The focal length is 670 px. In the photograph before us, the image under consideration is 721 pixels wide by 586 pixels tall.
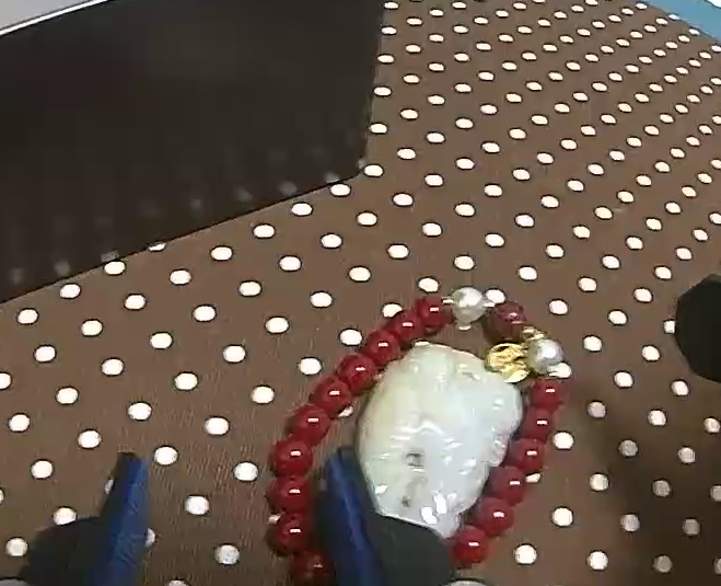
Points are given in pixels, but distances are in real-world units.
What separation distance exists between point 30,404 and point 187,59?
0.258 ft

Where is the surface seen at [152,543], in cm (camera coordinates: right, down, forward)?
(-3.8, 4.8, 11.8)

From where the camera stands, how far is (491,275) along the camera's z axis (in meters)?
0.164

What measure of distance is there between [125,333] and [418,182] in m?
0.086

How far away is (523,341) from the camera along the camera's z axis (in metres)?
0.151

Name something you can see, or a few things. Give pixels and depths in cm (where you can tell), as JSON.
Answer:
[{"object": "red beaded bracelet", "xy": [328, 402]}, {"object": "glossy red-beaded bracelet", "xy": [416, 435]}, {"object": "matt grey rectangular metal tin", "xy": [66, 117], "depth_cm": 11.5}]

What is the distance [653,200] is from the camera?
18.8cm

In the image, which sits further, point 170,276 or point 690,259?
point 690,259

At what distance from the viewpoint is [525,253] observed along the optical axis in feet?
0.557

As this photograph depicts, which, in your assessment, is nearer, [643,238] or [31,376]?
[31,376]

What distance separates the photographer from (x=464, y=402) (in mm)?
134

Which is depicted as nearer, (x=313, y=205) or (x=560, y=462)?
(x=560, y=462)

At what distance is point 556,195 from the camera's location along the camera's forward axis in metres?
0.183

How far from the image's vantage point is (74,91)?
0.111 m

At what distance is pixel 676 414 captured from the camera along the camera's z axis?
14.8 centimetres

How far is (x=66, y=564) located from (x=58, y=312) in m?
0.077

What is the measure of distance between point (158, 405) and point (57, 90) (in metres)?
0.066

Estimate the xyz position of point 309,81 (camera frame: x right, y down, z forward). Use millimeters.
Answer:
(-10, -46, 142)
